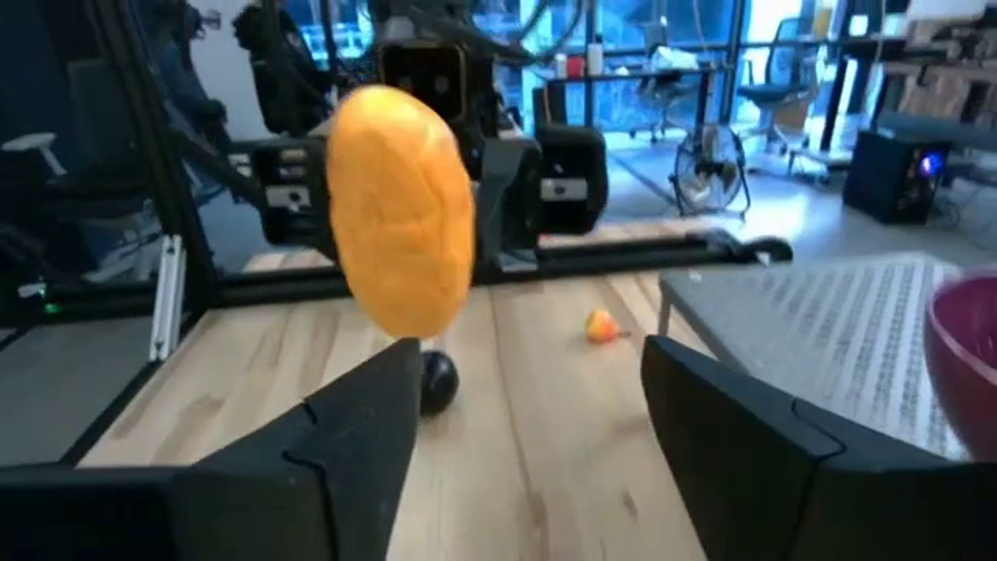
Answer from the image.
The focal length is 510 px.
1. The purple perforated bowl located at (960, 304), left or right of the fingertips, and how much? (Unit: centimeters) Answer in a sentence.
Relative to the jaws, the side-to-side position of the purple perforated bowl located at (960, 304) is 19.0 cm right.
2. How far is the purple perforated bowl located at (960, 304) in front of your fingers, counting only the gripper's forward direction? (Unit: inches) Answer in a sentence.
The forward offset of the purple perforated bowl located at (960, 304) from the gripper's fingertips along the gripper's pointing direction is 4.1 in.
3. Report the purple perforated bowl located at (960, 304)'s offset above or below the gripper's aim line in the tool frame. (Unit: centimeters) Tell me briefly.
You'd move 3.2 cm down.
